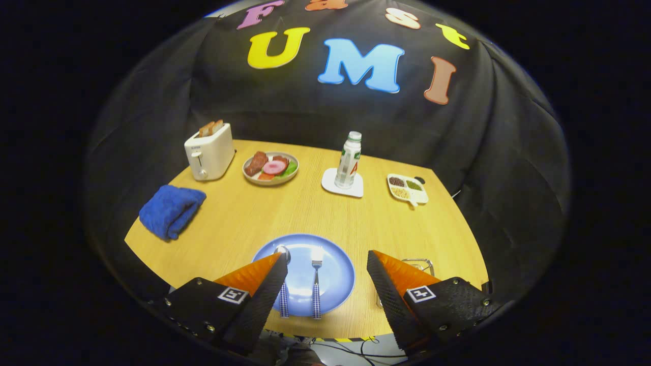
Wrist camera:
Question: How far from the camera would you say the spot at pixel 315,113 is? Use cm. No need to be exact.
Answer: Estimated at 68 cm.

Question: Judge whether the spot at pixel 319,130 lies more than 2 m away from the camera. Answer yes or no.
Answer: No.

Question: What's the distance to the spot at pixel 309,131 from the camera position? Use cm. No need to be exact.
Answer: About 74 cm from the camera.

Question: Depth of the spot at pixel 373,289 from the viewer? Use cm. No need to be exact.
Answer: Approximately 27 cm.

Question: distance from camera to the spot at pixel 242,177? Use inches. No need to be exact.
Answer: Looks like 20 in.

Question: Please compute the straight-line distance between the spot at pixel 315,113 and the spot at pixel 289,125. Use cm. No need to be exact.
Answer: Looks like 14 cm.

